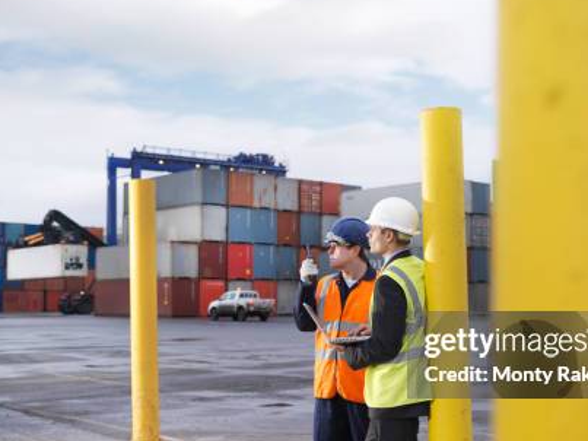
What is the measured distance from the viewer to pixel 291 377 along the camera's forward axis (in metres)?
14.5

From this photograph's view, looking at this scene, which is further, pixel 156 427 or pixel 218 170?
pixel 218 170

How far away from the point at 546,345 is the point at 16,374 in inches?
594

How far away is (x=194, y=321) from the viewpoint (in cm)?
4228

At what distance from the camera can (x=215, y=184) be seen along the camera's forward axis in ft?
177

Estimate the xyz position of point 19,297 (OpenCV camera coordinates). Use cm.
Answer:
(-2179, 611, 7228)

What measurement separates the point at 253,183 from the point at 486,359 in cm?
5436

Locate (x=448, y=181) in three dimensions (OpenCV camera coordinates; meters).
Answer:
(0.61, -0.15, 3.51)

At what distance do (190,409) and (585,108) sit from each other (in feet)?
33.0

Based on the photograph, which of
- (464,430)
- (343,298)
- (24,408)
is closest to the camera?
(464,430)

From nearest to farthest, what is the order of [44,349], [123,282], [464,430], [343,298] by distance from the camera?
[464,430] → [343,298] → [44,349] → [123,282]

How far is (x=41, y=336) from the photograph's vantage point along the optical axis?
28.7 meters

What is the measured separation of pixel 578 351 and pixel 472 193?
51.0m

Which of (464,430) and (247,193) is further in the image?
(247,193)

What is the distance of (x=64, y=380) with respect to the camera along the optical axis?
45.8 ft

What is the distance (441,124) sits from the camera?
11.6 feet

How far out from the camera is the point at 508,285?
91 cm

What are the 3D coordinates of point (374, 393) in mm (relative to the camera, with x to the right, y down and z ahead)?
(350, 754, 3896)

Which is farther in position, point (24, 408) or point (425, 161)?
point (24, 408)

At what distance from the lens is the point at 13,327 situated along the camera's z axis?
36.8 metres

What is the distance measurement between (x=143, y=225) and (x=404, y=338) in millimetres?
2877

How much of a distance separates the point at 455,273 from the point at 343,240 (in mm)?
960

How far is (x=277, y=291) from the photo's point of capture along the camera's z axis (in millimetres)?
56199
